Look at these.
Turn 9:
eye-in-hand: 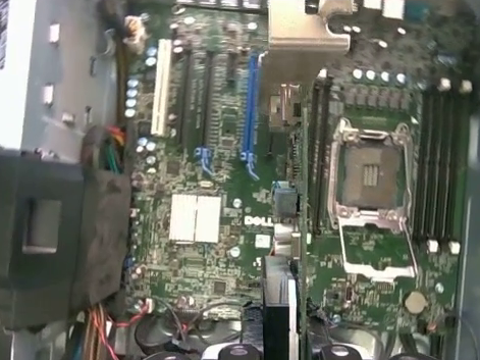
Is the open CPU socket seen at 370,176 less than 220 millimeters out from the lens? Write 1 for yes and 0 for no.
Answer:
0
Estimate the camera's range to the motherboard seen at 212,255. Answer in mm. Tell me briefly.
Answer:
Roughly 367 millimeters from the viewpoint.
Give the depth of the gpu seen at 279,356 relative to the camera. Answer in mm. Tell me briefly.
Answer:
Looks like 128 millimeters.
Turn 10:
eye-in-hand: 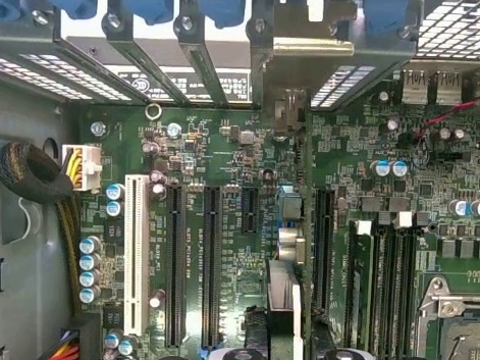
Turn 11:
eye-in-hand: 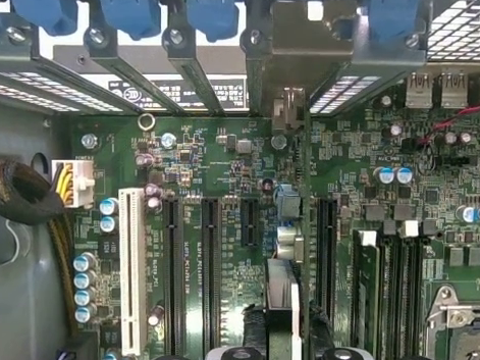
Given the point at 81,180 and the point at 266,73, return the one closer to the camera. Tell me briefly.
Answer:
The point at 266,73, it seems.
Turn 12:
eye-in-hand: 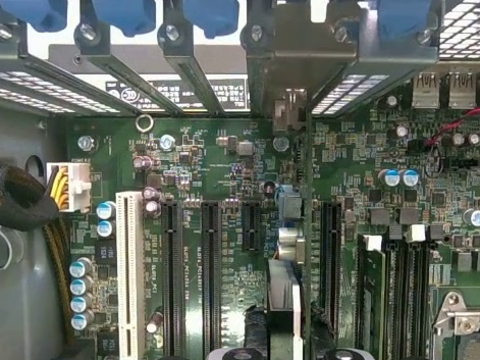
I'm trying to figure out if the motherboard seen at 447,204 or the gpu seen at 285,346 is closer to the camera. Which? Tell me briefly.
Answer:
The gpu is nearer.
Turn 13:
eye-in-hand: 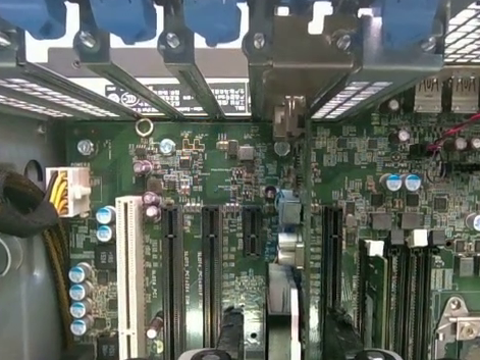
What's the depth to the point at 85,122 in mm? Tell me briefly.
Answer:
Roughly 208 millimeters from the viewpoint.
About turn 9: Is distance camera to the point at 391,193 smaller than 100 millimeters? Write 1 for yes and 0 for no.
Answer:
0
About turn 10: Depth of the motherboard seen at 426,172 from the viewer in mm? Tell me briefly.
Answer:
Maybe 219 millimeters.
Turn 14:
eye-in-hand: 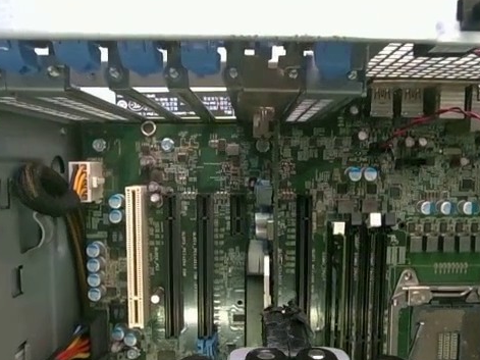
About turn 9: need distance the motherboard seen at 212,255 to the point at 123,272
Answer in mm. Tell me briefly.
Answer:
I'd say 80 millimeters.
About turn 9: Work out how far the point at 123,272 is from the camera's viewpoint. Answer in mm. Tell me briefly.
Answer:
Maybe 360 millimeters.
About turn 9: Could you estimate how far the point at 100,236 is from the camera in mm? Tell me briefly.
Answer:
288 millimeters from the camera.
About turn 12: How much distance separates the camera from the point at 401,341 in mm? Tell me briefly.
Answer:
205 millimeters or so.
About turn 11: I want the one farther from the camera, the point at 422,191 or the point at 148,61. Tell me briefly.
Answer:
My answer is the point at 422,191.
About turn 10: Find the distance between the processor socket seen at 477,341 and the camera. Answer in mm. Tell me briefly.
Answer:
Depth: 218 millimeters.
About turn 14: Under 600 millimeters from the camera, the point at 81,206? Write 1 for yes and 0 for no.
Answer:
1
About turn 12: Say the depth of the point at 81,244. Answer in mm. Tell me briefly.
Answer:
210 millimeters.
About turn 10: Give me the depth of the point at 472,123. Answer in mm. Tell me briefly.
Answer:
That's 217 millimeters.
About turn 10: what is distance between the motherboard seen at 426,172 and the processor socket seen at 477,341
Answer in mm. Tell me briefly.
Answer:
My estimate is 102 millimeters.
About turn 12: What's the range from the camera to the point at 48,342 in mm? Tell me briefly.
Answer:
Looks like 201 millimeters.
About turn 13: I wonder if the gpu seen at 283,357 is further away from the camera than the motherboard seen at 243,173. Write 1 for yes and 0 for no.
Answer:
0
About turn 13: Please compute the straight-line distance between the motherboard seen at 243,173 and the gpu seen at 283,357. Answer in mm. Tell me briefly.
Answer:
They're about 97 millimeters apart.
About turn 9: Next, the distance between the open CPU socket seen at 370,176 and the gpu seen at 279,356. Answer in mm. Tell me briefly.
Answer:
Roughly 269 millimeters.
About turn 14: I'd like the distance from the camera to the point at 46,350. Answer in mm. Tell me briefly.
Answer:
Approximately 218 millimeters.
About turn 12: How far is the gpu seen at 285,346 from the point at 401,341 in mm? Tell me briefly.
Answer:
It's about 113 millimeters.
